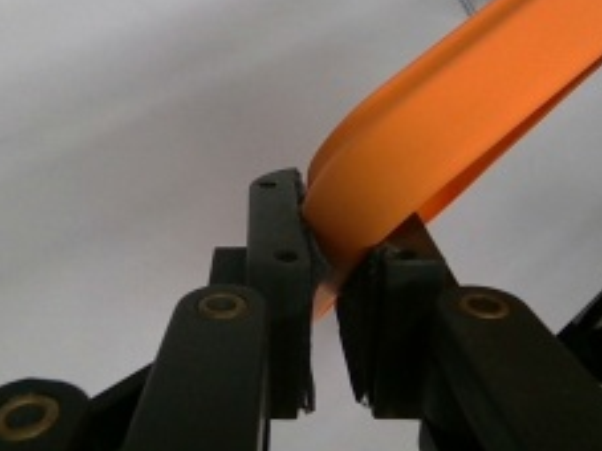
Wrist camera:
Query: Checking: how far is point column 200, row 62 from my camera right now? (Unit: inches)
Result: 9.3in
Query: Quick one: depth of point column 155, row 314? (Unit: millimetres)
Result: 214mm
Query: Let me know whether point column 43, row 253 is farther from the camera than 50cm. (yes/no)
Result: No
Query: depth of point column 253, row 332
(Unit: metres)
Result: 0.069m
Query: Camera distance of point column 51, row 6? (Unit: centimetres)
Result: 21.6cm
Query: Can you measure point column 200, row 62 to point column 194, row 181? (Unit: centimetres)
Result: 5.1cm
